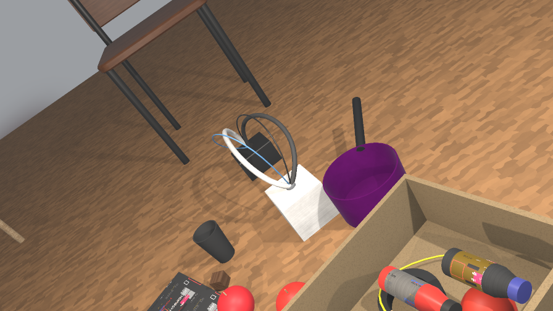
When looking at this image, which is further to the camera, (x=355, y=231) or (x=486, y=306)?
(x=355, y=231)

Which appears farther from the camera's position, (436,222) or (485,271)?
(436,222)

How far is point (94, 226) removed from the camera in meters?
1.640

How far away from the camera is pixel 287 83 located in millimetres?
1696

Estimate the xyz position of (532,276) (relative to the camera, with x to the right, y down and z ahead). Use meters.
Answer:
(0.387, 0.182, 0.647)

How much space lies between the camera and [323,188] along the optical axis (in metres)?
0.935

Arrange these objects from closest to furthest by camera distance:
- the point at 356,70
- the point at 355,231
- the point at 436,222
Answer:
1. the point at 355,231
2. the point at 436,222
3. the point at 356,70

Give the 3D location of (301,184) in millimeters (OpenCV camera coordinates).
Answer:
(56, 65, 953)

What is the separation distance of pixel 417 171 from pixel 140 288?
788 mm

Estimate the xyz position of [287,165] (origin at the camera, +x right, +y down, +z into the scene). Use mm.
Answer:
(31, 28, 1248)

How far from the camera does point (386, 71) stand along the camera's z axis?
1.357m

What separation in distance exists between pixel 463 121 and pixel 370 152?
0.772ft

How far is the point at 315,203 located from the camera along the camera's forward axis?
941 mm

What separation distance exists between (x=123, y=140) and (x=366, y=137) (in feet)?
5.079

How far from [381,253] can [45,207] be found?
1890mm

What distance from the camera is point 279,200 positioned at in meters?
0.951

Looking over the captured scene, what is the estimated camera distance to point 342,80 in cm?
146.7

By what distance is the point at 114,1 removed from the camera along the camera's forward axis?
5.540 ft

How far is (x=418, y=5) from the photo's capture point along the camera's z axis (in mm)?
1604

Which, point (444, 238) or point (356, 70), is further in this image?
point (356, 70)

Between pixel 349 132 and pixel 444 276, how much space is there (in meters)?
0.561

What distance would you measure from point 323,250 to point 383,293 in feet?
0.678

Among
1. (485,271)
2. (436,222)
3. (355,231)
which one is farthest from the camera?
(436,222)
